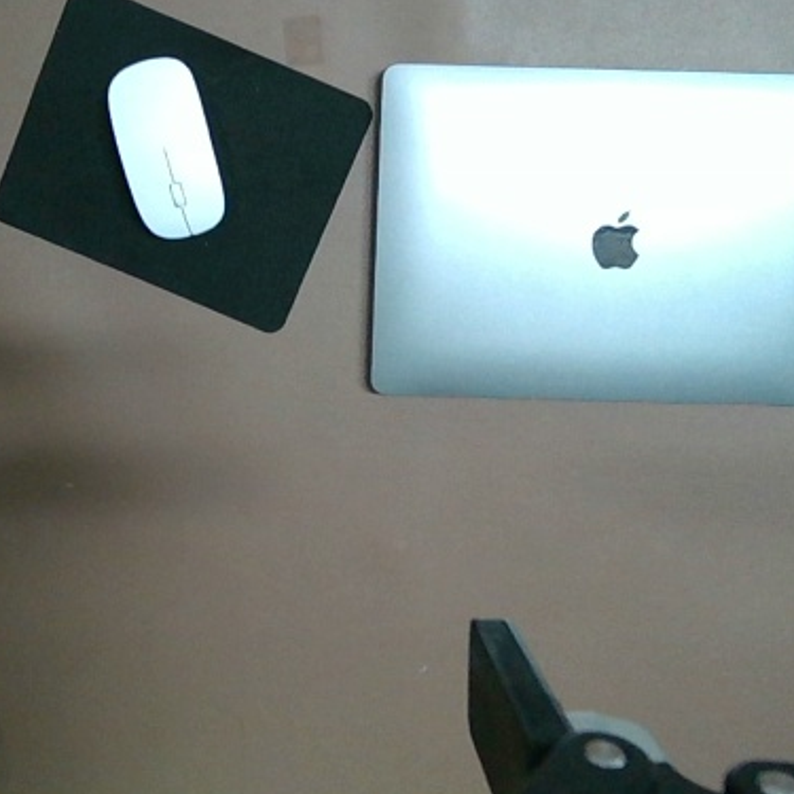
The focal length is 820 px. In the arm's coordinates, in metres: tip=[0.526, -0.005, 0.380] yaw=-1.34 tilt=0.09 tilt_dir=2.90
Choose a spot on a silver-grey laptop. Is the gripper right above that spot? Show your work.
Silver-grey laptop: at (600, 236)
Spot straight below the gripper: (291, 329)
Gap right in the picture ~ 0.199 m
Gap up in the picture ~ 0.058 m
Picture right, in the arm's axes = (cos(yaw), sin(yaw)) = (cos(-1.34), sin(-1.34)) = (0.229, -0.973)
Picture up, in the arm's axes = (-sin(yaw), cos(yaw)) = (0.973, 0.229)
Move = gap right * picture right + gap up * picture up = 0.199 * (0.229, -0.973) + 0.058 * (0.973, 0.229) = (0.102, -0.180) m
Goal = tip + move = (0.526, -0.005) + (0.102, -0.180) = (0.628, -0.185) m
Distance to move = sqrt(0.102**2 + (-0.180)**2) = 0.207 m
Lined up (within 0.02 m)? 0.207 >= 0.02, so no
